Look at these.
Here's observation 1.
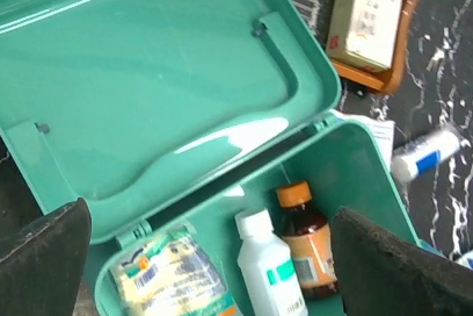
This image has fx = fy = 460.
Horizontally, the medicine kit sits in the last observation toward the left.
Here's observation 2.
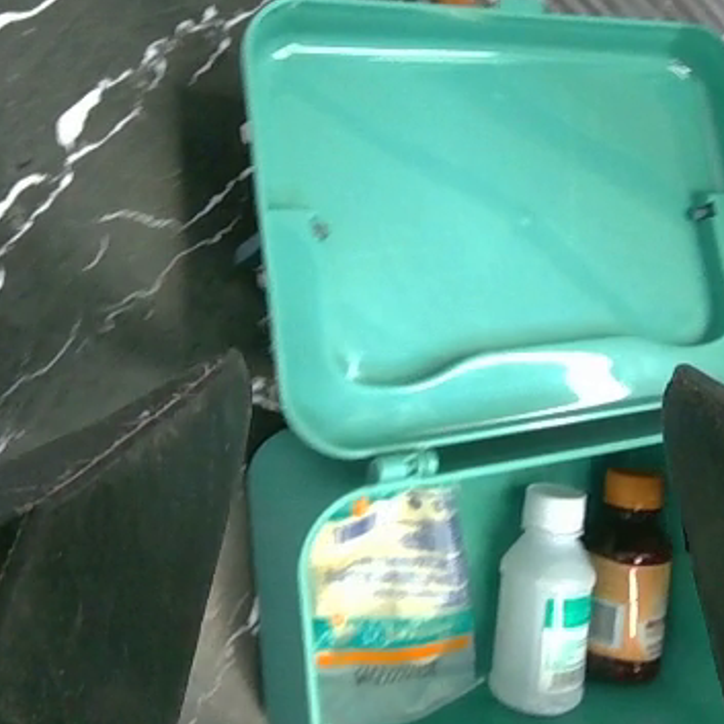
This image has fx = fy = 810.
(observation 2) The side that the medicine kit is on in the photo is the right.
